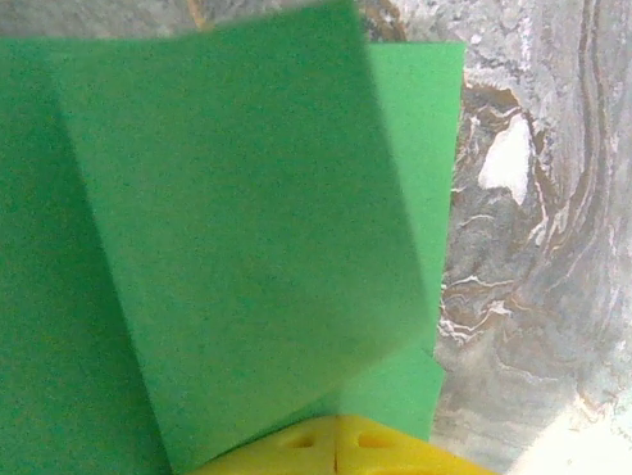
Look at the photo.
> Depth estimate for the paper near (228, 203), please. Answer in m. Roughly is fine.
0.06 m.
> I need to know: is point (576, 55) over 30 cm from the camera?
No.
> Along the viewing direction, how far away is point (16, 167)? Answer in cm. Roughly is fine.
5 cm.
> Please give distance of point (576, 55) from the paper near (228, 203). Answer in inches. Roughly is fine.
4 in.
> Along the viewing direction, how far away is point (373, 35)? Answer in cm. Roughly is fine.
8 cm.
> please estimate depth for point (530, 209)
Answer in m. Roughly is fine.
0.12 m.
